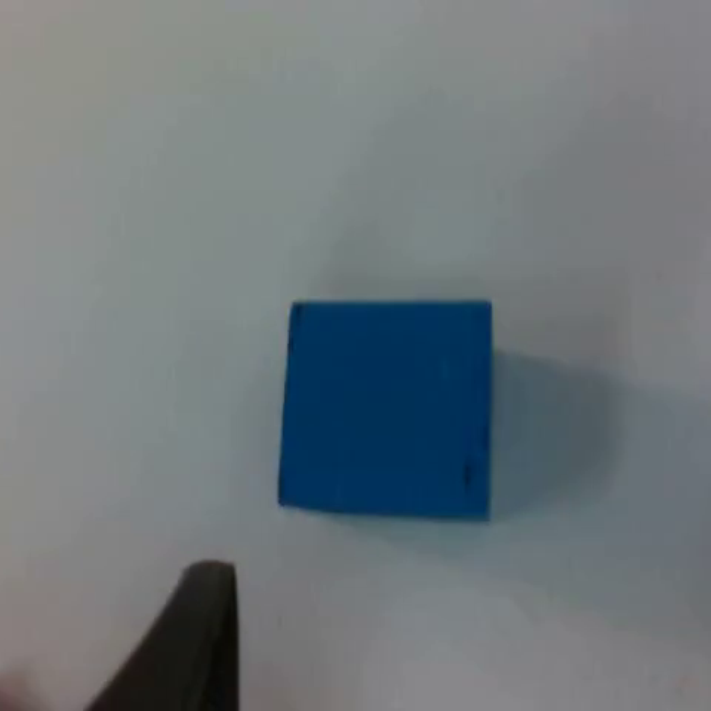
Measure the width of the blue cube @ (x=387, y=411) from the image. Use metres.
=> 0.051m
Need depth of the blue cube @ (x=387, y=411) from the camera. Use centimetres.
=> 22.1cm
